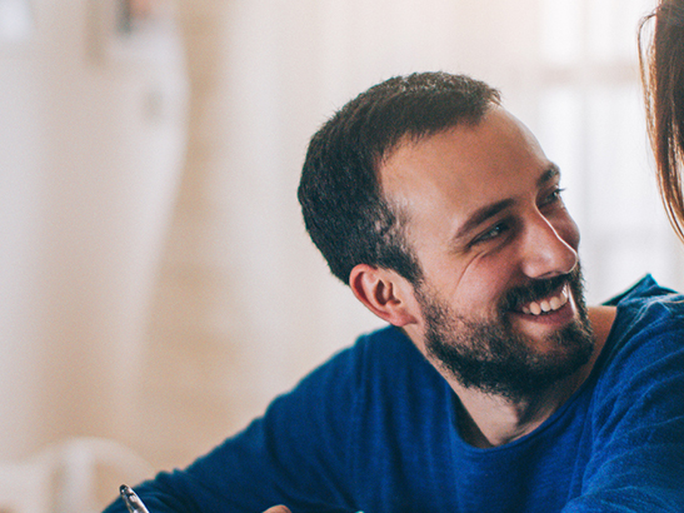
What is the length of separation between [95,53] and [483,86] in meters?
2.24

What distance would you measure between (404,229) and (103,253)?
2233mm

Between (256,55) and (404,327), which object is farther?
(256,55)

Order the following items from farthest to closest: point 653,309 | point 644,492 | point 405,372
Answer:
point 405,372 → point 653,309 → point 644,492

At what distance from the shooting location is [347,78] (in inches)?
108

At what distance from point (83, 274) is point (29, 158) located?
35 centimetres

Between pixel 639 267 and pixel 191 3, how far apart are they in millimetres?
1320

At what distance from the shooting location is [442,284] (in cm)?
110

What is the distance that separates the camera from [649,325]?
1023mm

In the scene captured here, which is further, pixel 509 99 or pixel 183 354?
pixel 183 354

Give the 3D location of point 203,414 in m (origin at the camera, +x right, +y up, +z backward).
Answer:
(-0.35, -0.40, -2.97)

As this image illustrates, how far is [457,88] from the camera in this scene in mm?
1123

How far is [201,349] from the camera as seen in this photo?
296 centimetres

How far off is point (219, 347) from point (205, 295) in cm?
13

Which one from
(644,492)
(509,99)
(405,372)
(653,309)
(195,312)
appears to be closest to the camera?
(644,492)

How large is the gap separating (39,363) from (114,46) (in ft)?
2.88

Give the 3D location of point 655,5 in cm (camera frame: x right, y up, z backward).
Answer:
(28, 23, -107)

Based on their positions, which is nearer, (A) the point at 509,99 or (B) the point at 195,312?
(A) the point at 509,99

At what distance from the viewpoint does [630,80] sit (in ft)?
7.67

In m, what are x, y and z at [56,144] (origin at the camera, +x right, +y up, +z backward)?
(-0.77, 0.30, -3.15)

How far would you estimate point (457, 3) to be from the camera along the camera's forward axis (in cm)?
259

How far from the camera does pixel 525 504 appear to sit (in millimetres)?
1103

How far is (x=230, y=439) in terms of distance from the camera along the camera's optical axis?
4.42 ft
